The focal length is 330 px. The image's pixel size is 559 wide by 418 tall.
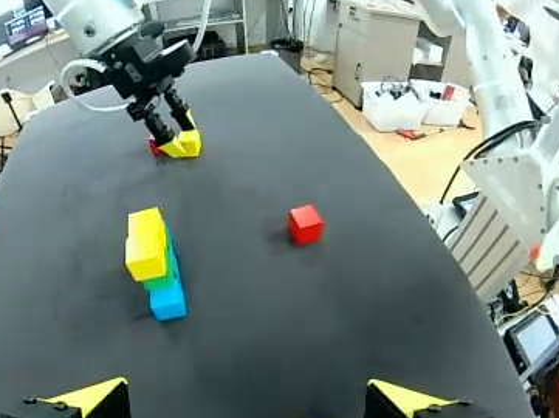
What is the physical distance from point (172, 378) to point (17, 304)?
0.242 meters

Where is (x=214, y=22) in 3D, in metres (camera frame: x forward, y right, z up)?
(2.325, -0.476, 1.554)

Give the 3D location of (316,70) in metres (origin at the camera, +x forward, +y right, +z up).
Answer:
(2.624, 0.335, 1.201)

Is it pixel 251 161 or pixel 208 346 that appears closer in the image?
pixel 208 346

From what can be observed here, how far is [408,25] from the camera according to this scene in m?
1.767

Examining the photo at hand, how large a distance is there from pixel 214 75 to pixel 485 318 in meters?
0.723

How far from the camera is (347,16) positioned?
186.7 centimetres

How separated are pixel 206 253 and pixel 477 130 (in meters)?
2.626

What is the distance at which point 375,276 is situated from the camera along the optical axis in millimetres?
361

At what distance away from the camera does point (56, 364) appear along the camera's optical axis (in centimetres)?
26.1

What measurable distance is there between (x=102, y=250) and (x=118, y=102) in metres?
0.430

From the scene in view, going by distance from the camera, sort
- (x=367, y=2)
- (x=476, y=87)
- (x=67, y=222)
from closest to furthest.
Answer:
(x=67, y=222) → (x=476, y=87) → (x=367, y=2)

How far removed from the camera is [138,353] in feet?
0.928

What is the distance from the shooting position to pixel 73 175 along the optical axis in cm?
47.7

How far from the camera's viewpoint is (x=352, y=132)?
0.565 meters

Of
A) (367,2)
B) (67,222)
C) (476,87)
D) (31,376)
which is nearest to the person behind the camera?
(31,376)

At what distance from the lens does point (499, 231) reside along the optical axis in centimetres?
57.7

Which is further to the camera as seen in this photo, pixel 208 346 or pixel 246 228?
pixel 246 228

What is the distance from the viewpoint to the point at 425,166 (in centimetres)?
181.5

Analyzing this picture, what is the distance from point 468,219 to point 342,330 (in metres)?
0.527

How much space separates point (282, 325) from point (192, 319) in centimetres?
9.4

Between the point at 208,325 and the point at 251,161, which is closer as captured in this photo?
the point at 208,325

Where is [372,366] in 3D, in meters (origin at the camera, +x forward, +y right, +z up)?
(0.287, 0.096, -0.151)
